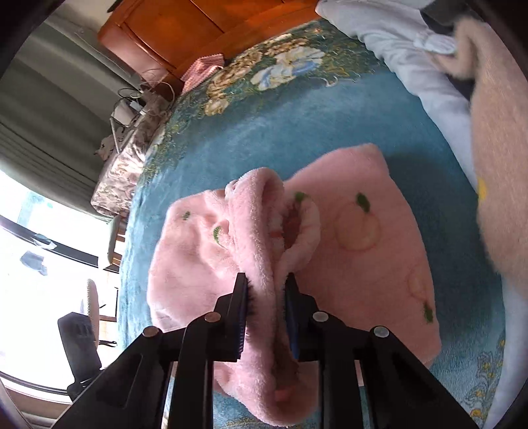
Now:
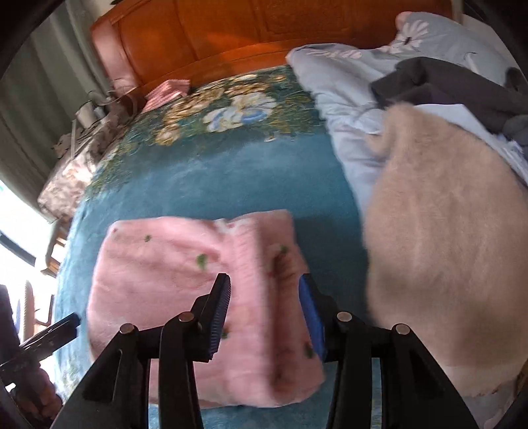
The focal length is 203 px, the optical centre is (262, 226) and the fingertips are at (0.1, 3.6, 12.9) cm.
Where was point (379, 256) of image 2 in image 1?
[497, 179]
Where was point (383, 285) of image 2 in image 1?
[506, 215]
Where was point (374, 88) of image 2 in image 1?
[426, 14]
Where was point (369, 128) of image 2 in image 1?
[442, 49]
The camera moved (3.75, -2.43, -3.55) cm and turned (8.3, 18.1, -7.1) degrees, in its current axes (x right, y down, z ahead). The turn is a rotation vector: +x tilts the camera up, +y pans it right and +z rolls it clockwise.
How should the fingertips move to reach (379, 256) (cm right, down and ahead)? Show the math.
Match in image 1: (497, 179)
Lens distortion: too large to triangulate
Depth by eye ≈ 13.9 cm
Right of the camera ≈ 9.2 cm
Down from the camera ≈ 2.3 cm
Offset = (right, down, depth) - fingertips = (9.2, 2.3, 13.9) - (0.1, 3.6, 12.9) = (9.1, -1.3, 1.0) cm
Between the fingers? no
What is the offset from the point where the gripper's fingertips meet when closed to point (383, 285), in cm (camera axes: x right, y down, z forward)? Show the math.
Match in image 1: (506, 215)
Lens distortion: too large to triangulate
Depth by eye ≈ 13.6 cm
Right of the camera ≈ 9.7 cm
Down from the camera ≈ 4.7 cm
Offset = (right, down, depth) - fingertips = (9.7, 4.7, 13.6) - (0.1, 3.6, 12.9) = (9.6, 1.1, 0.7) cm
Between the fingers? no
